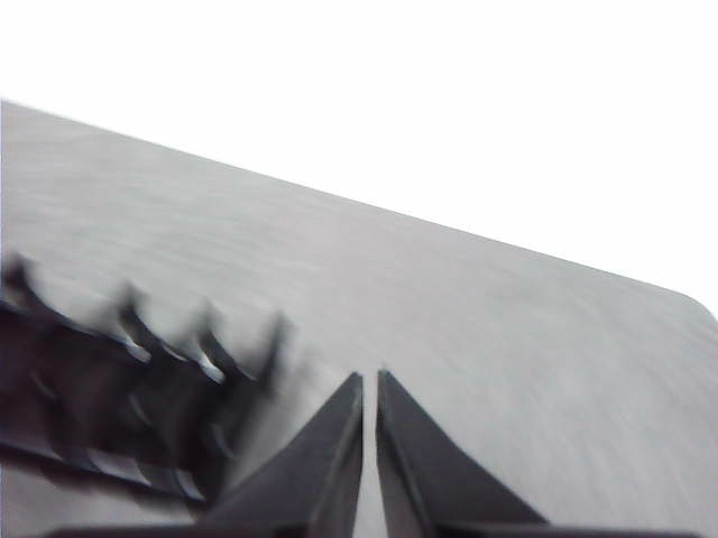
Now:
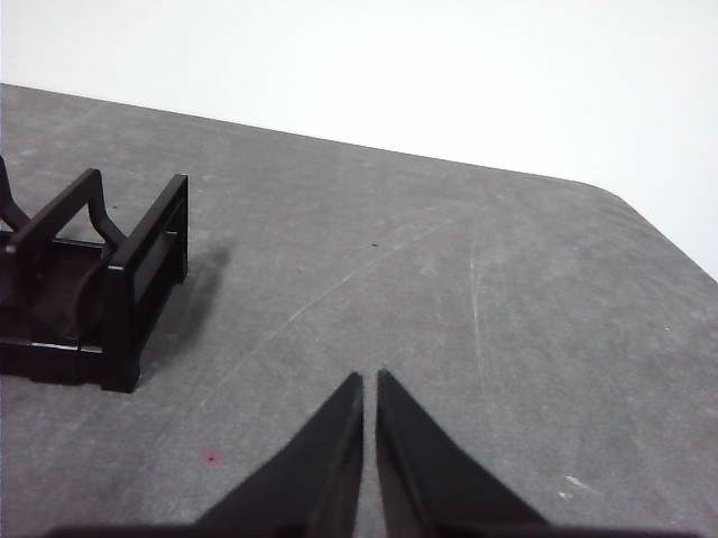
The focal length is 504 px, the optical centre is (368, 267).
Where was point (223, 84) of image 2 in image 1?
[334, 160]
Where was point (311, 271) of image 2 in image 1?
hidden
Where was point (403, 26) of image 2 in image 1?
[515, 126]
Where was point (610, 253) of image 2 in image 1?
[703, 397]
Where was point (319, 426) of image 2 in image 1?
on the gripper
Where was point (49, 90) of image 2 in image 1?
[180, 148]
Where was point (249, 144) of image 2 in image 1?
[349, 222]
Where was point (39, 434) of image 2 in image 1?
out of view
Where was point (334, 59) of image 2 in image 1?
[442, 150]
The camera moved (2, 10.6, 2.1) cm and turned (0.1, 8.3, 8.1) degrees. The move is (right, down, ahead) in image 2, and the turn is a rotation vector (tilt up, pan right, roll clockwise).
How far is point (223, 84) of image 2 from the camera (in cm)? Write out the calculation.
Same point in image 1: (334, 160)
Lens distortion: small
Corrected for the turn = (334, 160) rotated by (-0.1, -8.3, -8.1) degrees = (244, 170)
Shift in y = 170 - 84 = 86 px
Pixels from centre = 170 - 267 = -97 px
Depth = (focal length * move down - pixels from centre * move ahead) / shift = (504 * 10.6 - (-97) * 2.1) / 86 = (5342.4 - (-203.7)) / 86 = 5546.1 / 86 = 64.5 cm
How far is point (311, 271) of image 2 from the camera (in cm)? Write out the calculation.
Same point in image 1: hidden, so can't triangulate
Depth by eye ~ 40.3 cm
